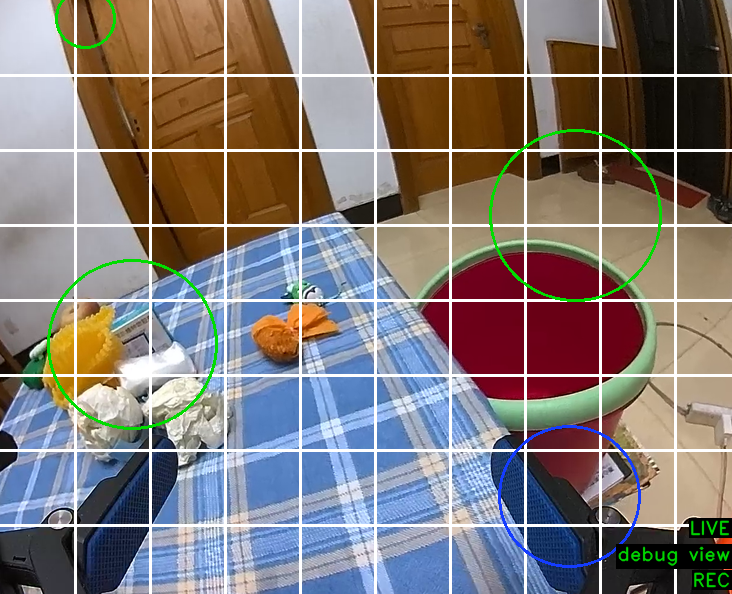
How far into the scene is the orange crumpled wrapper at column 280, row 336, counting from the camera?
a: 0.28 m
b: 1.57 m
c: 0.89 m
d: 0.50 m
a
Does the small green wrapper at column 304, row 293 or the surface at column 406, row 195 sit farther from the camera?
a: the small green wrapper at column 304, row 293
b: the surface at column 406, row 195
b
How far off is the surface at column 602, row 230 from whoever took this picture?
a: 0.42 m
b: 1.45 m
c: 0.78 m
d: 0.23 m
b
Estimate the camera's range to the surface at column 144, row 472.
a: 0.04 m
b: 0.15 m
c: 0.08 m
c
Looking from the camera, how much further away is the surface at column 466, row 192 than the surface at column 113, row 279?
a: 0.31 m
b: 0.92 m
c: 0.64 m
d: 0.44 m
d
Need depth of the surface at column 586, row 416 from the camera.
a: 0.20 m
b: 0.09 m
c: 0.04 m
a
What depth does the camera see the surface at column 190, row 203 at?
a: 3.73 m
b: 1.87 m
b
